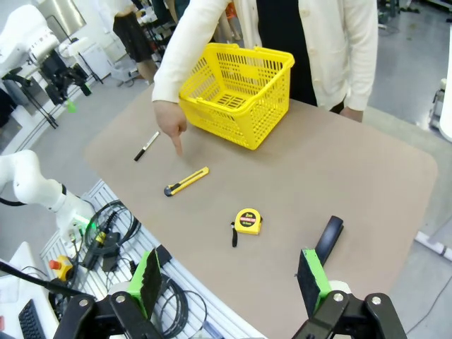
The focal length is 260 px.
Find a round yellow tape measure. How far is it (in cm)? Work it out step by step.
Position in the image: (248, 219)
Opposite edges: (233, 231), (260, 216)
Apparent size = sqrt((260 - 233)**2 + (231 - 216)**2) = 31 px
Physical size ~ 7.4 cm
Depth = focal length * physical size / apparent size = 260 * 7.4 / 31 = 62.1 cm
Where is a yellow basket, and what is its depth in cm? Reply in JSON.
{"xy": [234, 95], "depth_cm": 87.7}
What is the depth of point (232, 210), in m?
0.636
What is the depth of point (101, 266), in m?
0.828
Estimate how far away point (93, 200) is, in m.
1.028
